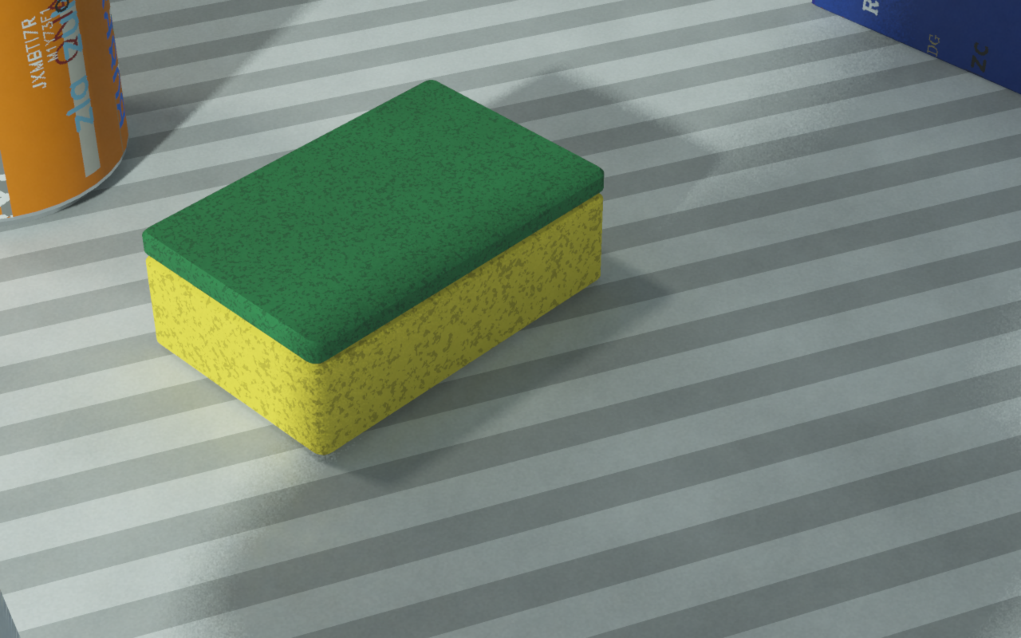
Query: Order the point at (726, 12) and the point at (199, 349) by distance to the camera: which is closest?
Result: the point at (199, 349)
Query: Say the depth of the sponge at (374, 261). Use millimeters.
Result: 420 mm
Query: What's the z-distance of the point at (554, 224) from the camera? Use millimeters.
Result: 443 mm
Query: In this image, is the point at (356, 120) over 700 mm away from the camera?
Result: no
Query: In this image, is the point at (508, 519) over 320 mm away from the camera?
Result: yes
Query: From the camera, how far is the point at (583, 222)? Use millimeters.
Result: 450 mm
